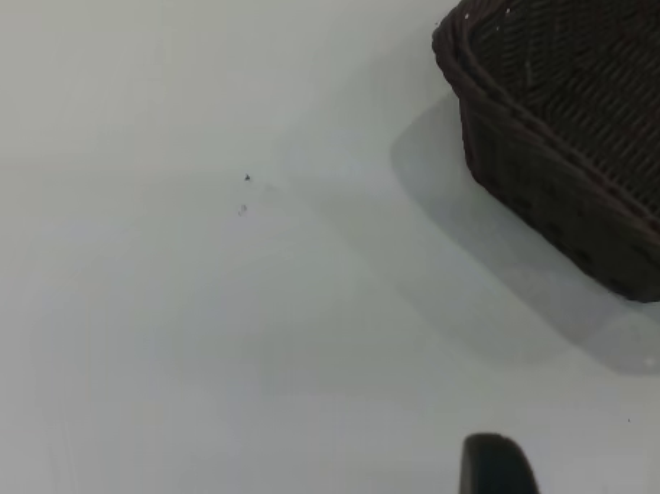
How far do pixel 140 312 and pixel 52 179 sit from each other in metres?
0.102

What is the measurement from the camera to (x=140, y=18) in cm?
57.3

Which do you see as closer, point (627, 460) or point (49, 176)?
point (627, 460)

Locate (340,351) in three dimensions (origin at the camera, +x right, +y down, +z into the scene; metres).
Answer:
(0.005, 0.055, 0.458)

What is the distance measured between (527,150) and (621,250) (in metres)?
0.068

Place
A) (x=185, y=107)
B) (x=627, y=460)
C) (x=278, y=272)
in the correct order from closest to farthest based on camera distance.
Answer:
(x=627, y=460) → (x=278, y=272) → (x=185, y=107)

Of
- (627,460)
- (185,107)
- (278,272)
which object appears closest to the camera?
(627,460)

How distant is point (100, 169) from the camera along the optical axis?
0.515 metres

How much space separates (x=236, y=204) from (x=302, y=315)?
80mm

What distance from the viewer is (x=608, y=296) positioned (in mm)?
476

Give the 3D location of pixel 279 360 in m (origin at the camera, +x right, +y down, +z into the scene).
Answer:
(-0.026, 0.059, 0.456)

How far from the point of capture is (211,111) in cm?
53.7

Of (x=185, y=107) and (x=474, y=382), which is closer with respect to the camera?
(x=474, y=382)

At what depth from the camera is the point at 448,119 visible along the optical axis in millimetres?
536

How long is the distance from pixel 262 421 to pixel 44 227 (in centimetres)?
16.8

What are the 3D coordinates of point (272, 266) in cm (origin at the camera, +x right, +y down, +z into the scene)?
(-3.2, 1.1, 48.4)

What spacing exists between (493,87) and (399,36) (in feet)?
0.544

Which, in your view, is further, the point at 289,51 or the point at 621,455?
the point at 289,51

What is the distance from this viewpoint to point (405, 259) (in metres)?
0.487

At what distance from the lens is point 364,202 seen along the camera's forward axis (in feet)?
1.658

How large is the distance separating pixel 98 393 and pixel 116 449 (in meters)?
0.032

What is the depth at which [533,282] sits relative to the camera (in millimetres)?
480

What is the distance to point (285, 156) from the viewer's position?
52.1 centimetres
